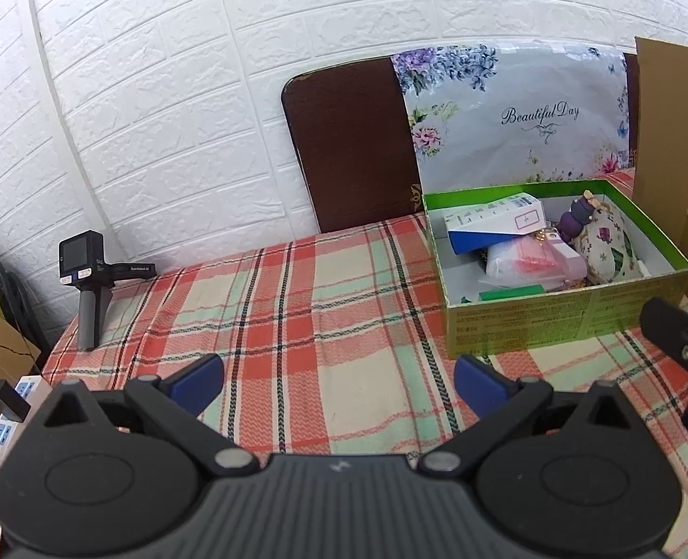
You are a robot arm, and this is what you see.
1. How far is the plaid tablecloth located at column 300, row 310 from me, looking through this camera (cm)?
40.8 cm
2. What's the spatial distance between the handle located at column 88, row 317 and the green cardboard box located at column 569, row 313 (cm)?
60.8 cm
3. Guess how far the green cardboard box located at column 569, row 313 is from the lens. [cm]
25.7 cm
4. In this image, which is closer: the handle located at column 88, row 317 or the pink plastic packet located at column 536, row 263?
The pink plastic packet
